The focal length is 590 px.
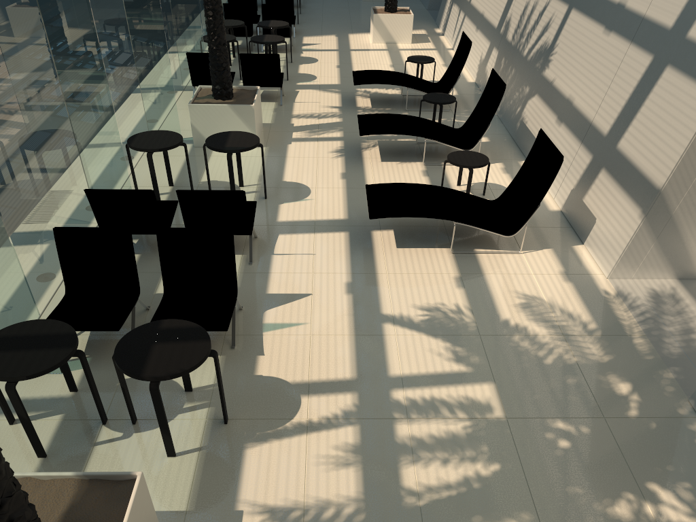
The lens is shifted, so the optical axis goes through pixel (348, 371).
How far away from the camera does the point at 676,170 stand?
581 cm

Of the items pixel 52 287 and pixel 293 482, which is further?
pixel 52 287

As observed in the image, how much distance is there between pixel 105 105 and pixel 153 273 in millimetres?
1889

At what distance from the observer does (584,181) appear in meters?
7.40

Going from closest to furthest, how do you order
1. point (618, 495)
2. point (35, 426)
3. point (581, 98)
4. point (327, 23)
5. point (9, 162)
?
point (618, 495) < point (35, 426) < point (9, 162) < point (581, 98) < point (327, 23)

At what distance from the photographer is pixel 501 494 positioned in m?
4.30

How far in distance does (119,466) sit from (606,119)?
6677 mm

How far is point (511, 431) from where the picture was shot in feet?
15.7

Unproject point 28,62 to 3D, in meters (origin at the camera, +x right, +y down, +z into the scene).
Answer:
(-3.03, -2.93, 5.62)

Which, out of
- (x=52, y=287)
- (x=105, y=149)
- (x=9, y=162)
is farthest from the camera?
(x=105, y=149)

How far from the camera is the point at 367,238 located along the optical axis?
23.6 feet

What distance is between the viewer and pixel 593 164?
7266mm

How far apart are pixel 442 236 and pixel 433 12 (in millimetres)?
14595

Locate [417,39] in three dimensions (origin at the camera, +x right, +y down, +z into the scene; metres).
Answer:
(1.82, -8.68, 15.48)

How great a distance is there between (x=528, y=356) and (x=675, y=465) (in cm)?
155

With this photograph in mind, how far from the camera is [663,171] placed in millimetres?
5941

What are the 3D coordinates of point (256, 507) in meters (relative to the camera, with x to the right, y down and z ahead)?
(-0.64, 0.96, 4.18)

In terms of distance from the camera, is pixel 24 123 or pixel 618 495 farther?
pixel 24 123

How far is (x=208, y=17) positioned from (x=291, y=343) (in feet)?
19.3

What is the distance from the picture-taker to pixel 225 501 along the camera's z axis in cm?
421

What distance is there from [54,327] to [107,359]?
95 cm

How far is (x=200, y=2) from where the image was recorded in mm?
13120

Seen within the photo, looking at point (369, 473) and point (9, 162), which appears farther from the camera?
point (9, 162)
